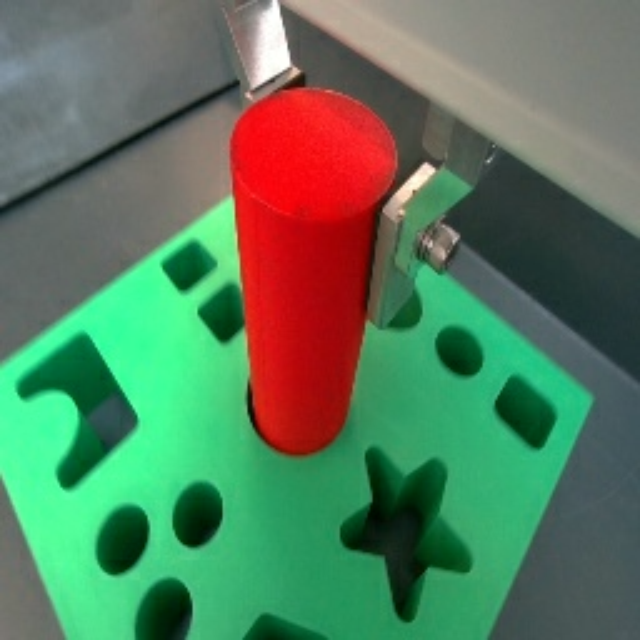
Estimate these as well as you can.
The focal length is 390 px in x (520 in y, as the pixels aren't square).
How far is point column 216, row 411 from where the picture was taken (centimetres)? -> 19.3
Locate the star cut-out and estimate the distance from the camera (centimetres). -> column 401, row 526, 21.7 cm
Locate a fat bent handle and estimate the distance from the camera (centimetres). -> not in frame
Point column 441, row 616 is how far from point column 613, row 321 (centimetres)? -> 21.3
